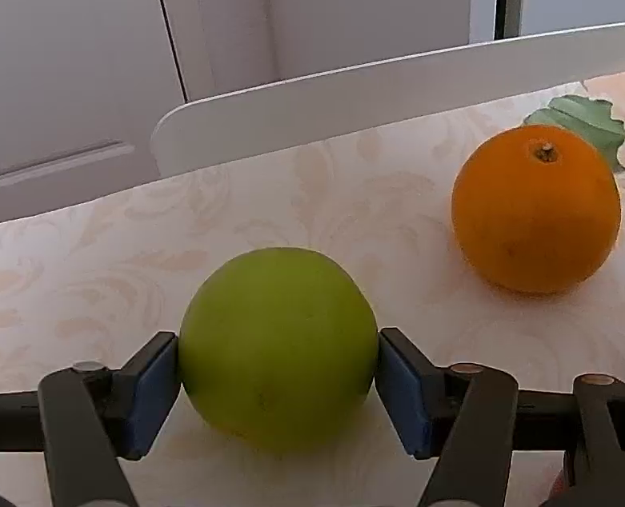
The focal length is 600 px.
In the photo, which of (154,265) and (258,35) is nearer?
(154,265)

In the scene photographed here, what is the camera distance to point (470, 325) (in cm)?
18.7

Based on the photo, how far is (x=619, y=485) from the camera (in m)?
0.07

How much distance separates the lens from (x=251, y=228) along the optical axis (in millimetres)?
224

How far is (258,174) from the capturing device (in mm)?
241

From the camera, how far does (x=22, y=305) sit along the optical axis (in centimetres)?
20.4

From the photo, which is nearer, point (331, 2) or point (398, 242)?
point (398, 242)

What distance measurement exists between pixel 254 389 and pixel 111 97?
3.678 feet

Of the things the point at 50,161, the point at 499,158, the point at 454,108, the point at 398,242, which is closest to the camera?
the point at 499,158

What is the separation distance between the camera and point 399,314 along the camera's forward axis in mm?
192

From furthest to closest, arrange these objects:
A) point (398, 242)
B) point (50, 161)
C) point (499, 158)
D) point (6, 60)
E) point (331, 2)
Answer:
point (50, 161)
point (6, 60)
point (331, 2)
point (398, 242)
point (499, 158)

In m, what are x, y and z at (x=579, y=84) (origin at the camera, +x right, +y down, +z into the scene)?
(0.130, -0.079, 0.260)

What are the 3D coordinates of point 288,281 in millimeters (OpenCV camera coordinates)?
(-5, 6, 134)

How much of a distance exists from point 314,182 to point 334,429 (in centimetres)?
12.0

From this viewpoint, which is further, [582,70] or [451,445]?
[582,70]

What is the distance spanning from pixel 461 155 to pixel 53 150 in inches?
44.18

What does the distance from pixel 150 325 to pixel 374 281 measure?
7.7 cm

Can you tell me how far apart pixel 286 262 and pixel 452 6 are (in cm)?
25.8

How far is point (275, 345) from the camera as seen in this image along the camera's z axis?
0.13 m

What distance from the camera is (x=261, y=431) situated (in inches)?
5.20

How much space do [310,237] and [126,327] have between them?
2.87 inches

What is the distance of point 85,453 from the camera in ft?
0.25

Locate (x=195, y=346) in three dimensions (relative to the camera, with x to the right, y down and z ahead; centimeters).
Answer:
(-2.6, 2.1, 13.4)
